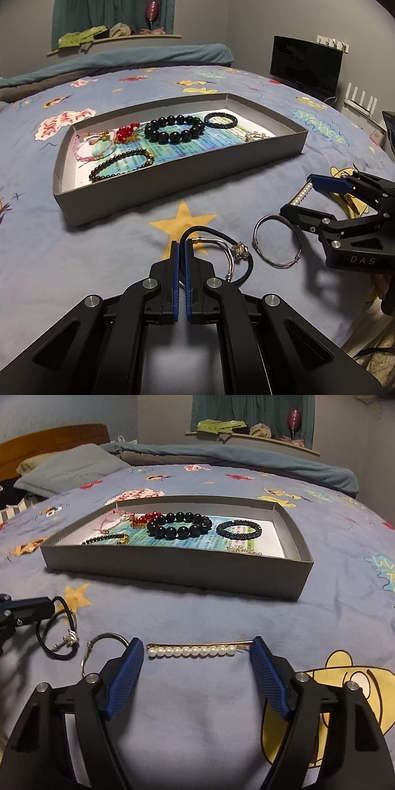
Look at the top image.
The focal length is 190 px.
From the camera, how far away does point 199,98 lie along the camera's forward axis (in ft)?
1.019

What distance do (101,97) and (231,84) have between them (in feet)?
1.454

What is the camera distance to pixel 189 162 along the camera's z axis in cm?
14.8

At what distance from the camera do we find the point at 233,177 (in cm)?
18.6

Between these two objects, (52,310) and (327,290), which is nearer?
(52,310)

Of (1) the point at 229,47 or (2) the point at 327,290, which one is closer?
(2) the point at 327,290

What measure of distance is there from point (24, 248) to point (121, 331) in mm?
141

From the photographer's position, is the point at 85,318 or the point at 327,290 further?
the point at 327,290

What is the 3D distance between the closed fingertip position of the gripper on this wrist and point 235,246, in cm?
4.1

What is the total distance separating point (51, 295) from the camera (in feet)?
0.291

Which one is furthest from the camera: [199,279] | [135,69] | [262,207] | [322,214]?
[135,69]

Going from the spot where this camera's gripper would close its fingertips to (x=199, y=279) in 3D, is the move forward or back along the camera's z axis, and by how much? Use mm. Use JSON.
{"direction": "back", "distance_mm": 50}

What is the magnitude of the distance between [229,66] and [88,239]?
1.480 metres

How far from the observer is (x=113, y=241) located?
129 millimetres

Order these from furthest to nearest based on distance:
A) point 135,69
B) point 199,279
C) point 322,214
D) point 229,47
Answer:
point 229,47
point 135,69
point 322,214
point 199,279

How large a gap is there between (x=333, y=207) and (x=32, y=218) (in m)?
0.324

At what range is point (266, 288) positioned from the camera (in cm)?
12.4

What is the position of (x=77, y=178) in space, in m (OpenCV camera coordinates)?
(-0.133, -0.022, 0.177)

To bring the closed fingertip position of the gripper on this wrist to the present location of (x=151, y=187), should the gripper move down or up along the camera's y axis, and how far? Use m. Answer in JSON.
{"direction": "up", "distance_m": 0.045}

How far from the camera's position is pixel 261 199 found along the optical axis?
173 mm

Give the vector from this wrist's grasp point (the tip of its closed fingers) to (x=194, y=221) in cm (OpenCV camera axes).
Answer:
(0.9, -1.7, 2.1)

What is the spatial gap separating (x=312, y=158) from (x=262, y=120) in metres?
0.107

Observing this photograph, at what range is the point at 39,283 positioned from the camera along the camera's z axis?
0.297ft

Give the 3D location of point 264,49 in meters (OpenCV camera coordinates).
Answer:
(0.755, -1.573, 1.443)

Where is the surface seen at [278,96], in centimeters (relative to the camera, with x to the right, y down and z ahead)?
(27.4, -33.3, 51.7)

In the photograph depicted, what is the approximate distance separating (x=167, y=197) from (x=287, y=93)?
0.730 m

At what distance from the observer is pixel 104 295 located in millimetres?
102
